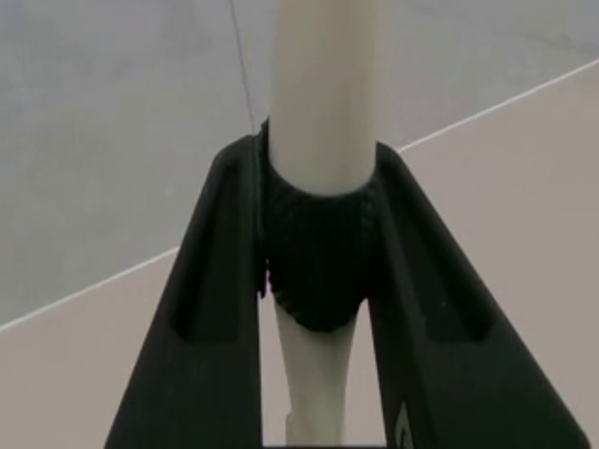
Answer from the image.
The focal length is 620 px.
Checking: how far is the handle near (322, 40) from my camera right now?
The depth is 8.7 centimeters.

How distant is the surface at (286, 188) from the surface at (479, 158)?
Around 57.4 centimeters, point to point.

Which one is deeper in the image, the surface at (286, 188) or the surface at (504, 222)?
The surface at (504, 222) is the farther one.

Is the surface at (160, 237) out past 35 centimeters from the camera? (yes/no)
Yes

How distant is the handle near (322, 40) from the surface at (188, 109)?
It comes to 45.1 centimeters.

